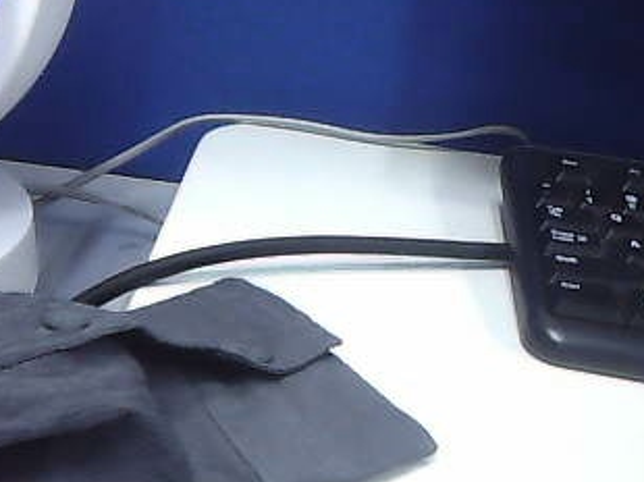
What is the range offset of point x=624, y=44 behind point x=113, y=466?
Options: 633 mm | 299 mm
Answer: 299 mm
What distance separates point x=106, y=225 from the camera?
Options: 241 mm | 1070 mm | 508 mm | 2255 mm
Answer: 508 mm
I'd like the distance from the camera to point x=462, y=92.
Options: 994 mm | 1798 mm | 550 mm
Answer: 550 mm
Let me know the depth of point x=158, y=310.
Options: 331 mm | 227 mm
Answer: 331 mm
